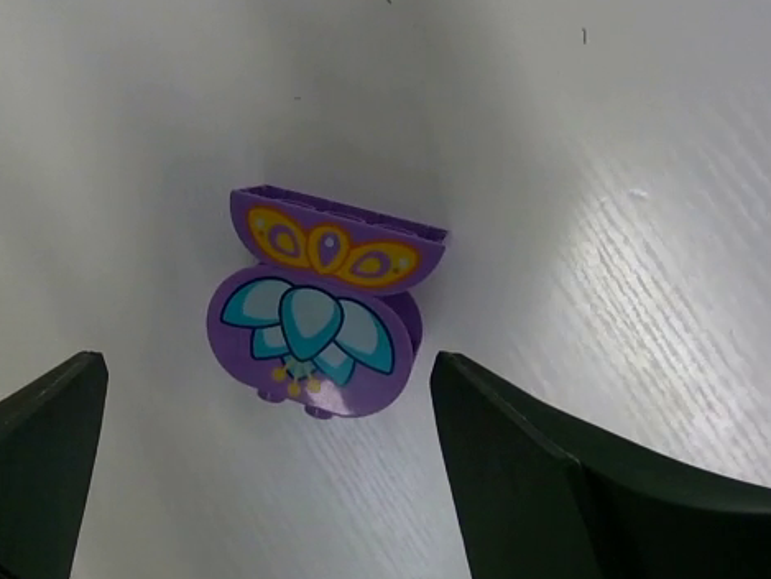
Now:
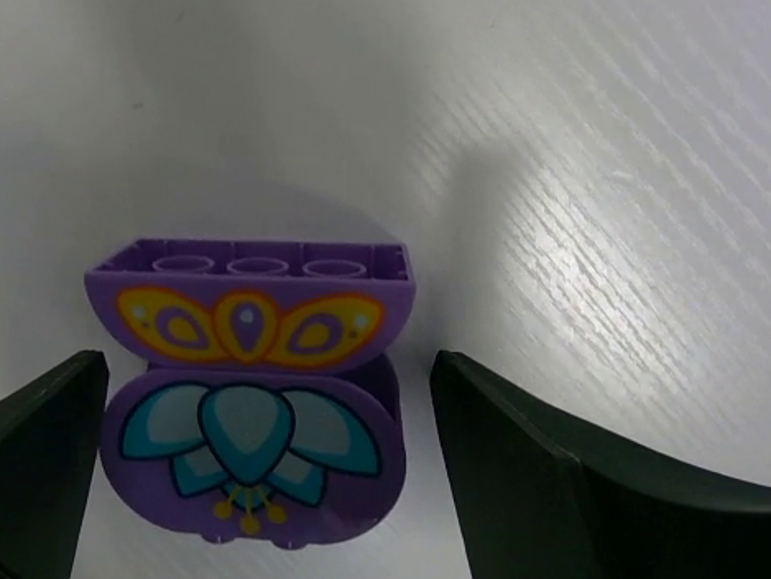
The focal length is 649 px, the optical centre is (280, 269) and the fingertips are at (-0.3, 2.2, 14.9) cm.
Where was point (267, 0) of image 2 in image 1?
[399, 37]
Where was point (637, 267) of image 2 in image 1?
[644, 264]
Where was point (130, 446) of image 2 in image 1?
[229, 314]
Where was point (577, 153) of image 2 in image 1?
[609, 173]
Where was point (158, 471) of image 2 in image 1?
[242, 336]
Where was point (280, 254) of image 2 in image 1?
[361, 215]
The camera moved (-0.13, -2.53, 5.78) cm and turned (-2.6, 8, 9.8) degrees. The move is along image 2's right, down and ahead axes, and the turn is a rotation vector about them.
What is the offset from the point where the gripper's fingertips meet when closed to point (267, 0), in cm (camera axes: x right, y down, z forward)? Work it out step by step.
In image 1: (399, 37)
Lens distortion: small
With the camera's turn undone = (399, 37) rotated by (2.6, -8, -9.8) degrees = (265, -3)
Shift in y = -3 - 0 = -3 px, too small to triangulate
Depth by eye: about 13.5 cm
Right of the camera = (x - centre x) * depth / focal length = (267 - 280) * 13.5 / 649 = -0.3 cm
Down from the camera = (y - centre y) * depth / focal length = (0 - 269) * 13.5 / 649 = -5.6 cm
From the fingertips = (right, down, depth) - fingertips = (-0.3, -5.6, 13.5) - (-0.3, 2.2, 14.9) = (0.0, -7.8, -1.4) cm
Between the fingers? no
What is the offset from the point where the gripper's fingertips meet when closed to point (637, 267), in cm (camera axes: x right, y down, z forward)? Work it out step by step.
In image 1: (644, 264)
Lens distortion: small
With the camera's turn undone = (644, 264) rotated by (2.6, -8, -9.8) degrees = (526, 185)
Shift in x = 526 - 637 = -111 px
Pixels from centre = 526 - 280 = 246 px
Depth = (focal length * move right - pixels from centre * move ahead) / shift = (649 * (-0.13) - 246 * 5.78) / (-111) = (-84.37 - 1421.88) / (-111) = -1506.25 / (-111) = 13.6 cm
Right of the camera = (x - centre x) * depth / focal length = (637 - 280) * 13.6 / 649 = 7.5 cm
Down from the camera = (y - centre y) * depth / focal length = (267 - 269) * 13.6 / 649 = 0.0 cm
From the fingertips = (right, down, depth) - fingertips = (7.5, 0.0, 13.6) - (-0.3, 2.2, 14.9) = (7.8, -2.2, -1.3) cm
Between the fingers? no
